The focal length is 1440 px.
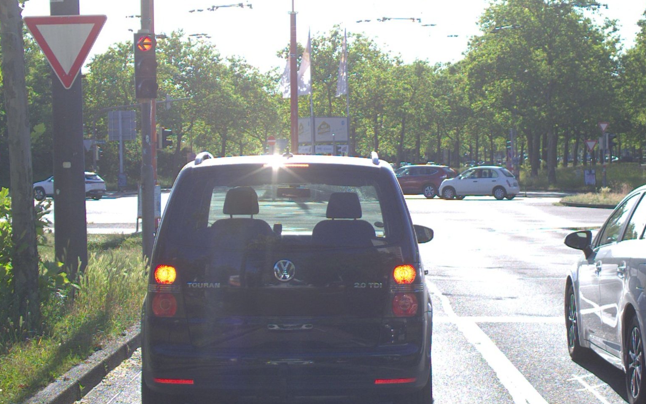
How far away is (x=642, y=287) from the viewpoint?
9086mm

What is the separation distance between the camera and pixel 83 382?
9.65m

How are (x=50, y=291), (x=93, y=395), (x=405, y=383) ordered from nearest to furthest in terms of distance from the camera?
1. (x=405, y=383)
2. (x=93, y=395)
3. (x=50, y=291)

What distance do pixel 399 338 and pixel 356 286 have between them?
381 mm

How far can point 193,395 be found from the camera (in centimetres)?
797

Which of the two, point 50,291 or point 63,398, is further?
point 50,291

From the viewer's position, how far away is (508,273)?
22.1 metres

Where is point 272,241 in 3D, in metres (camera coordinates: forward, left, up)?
(9.83, 0.34, -0.27)

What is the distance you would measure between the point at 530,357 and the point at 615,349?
1.74 meters

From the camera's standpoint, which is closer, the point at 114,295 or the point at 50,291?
the point at 50,291

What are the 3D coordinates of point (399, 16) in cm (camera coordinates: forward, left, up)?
(3666, -193, 469)

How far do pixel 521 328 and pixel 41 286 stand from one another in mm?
4739

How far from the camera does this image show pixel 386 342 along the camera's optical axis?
8.00m

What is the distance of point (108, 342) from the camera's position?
37.2ft

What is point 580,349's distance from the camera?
38.8 feet

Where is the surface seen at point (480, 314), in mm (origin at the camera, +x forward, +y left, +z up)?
(15566, -1698, -1207)

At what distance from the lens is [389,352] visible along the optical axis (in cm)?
798

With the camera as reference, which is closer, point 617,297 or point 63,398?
point 63,398

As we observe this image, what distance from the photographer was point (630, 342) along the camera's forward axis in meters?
9.48

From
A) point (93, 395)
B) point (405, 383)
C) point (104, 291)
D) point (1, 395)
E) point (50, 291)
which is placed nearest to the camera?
point (405, 383)

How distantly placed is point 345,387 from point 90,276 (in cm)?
630

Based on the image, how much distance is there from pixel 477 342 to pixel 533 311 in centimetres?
320

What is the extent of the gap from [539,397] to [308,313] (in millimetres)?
2482
